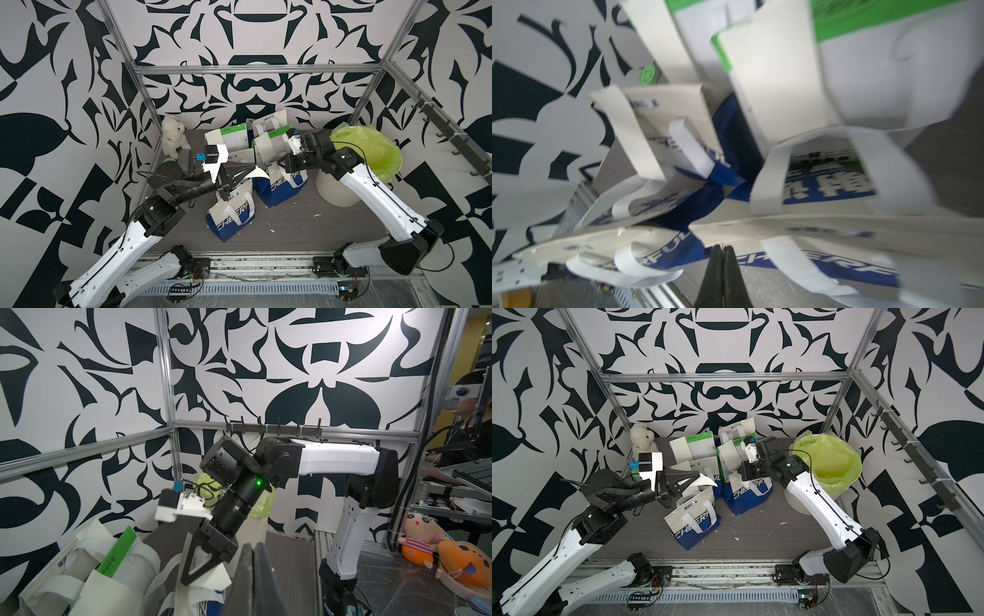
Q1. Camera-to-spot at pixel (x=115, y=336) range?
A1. 59 centimetres

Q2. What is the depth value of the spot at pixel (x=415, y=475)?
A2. 60 centimetres

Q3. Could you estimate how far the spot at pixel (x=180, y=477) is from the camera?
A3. 95 centimetres

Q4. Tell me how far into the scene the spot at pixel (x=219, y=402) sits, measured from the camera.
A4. 78 centimetres

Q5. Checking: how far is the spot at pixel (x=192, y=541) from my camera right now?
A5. 28 centimetres

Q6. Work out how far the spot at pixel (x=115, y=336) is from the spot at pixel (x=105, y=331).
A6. 3 centimetres

